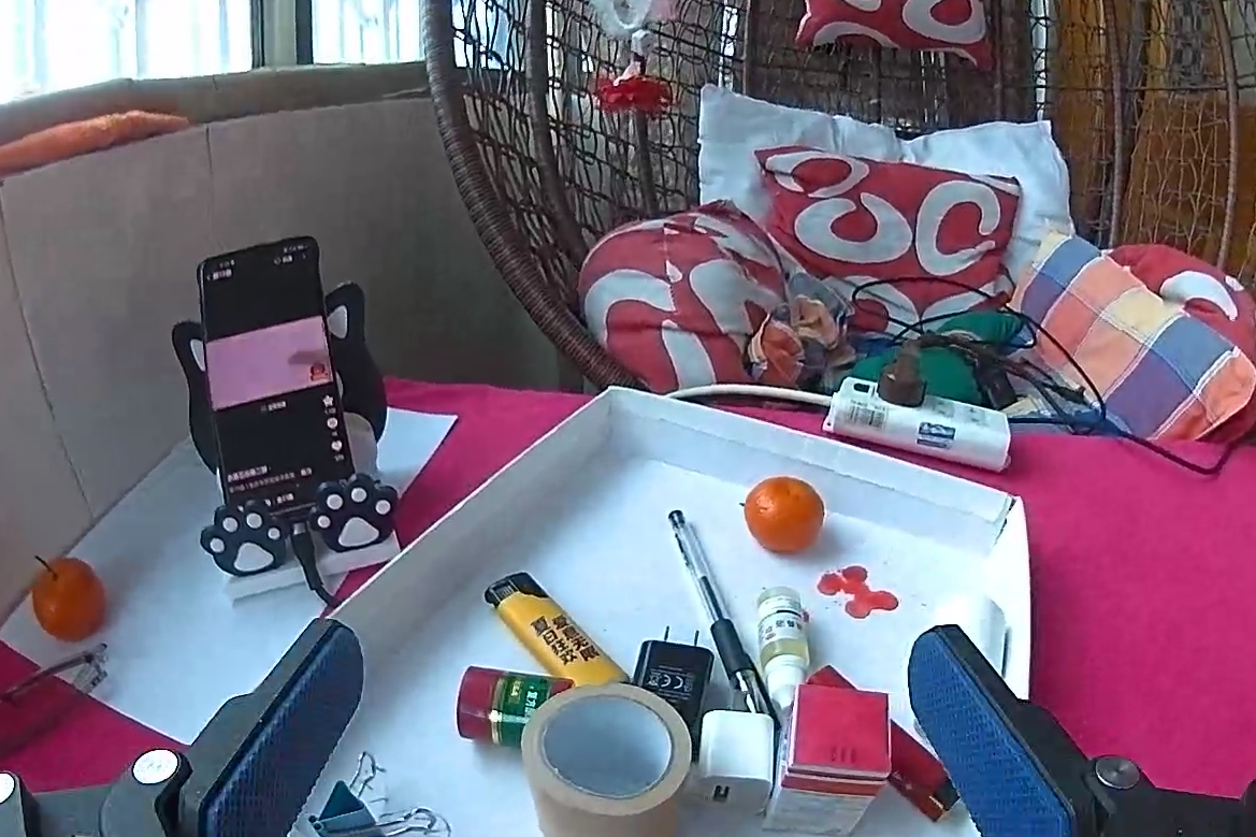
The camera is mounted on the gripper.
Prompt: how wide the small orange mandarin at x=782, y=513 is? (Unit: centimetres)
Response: 4.2

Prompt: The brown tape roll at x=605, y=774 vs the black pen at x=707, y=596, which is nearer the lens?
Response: brown tape roll

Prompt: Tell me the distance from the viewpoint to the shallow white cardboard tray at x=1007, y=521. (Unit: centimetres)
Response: 31.7

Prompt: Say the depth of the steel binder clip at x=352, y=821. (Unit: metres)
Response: 0.188

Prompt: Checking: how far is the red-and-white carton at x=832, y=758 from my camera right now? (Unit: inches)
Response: 7.1

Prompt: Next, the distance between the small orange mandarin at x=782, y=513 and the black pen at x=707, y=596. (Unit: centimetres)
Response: 5.9

